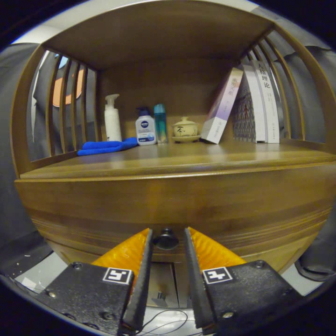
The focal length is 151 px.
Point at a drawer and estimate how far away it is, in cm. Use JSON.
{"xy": [178, 210], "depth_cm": 13.3}
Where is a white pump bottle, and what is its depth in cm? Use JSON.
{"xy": [112, 119], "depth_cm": 39.6}
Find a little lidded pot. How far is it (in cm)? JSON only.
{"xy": [185, 128], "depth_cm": 38.7}
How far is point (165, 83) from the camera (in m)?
0.420
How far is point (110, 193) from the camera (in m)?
0.136
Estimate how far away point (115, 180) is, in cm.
12.9
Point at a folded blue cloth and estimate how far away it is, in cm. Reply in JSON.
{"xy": [106, 147], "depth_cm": 34.9}
